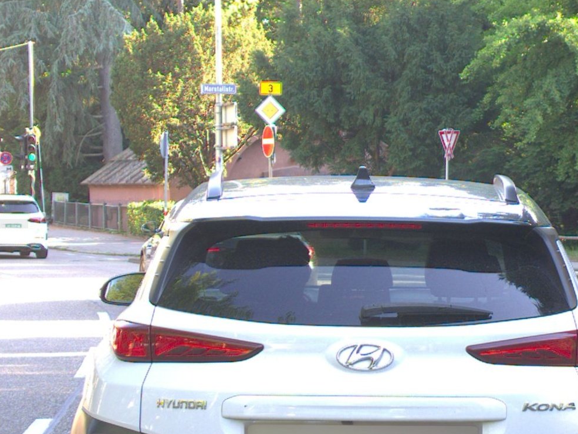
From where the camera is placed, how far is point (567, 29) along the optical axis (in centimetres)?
4802

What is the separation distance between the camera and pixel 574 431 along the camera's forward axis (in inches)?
218

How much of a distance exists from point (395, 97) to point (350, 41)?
1900mm

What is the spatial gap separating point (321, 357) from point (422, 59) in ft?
150

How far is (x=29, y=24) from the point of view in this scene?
77056 millimetres

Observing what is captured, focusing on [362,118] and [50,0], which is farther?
[50,0]

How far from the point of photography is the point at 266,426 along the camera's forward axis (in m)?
5.51

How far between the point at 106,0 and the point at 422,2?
1004 inches

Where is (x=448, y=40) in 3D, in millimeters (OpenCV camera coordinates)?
(4005, -4390, 50295)

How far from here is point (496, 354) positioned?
5.53 m

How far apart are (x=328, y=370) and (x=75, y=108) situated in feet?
232

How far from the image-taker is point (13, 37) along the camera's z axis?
7663 cm

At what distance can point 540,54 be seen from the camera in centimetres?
4899

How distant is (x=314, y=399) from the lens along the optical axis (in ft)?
17.9

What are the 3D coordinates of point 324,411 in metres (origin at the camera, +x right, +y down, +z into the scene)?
(0.10, 0.52, 5.46)

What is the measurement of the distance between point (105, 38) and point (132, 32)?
1.00 m

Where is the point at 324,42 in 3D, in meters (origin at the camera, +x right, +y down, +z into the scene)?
(0.93, -4.60, 53.44)

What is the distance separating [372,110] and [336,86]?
1180 millimetres

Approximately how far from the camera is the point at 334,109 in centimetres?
5202

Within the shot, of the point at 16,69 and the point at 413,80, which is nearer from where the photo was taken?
the point at 413,80

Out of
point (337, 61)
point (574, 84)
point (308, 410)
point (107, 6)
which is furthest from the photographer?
point (107, 6)

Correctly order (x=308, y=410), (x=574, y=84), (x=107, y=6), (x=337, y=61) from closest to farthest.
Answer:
(x=308, y=410) → (x=574, y=84) → (x=337, y=61) → (x=107, y=6)

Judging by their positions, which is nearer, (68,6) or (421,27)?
(421,27)
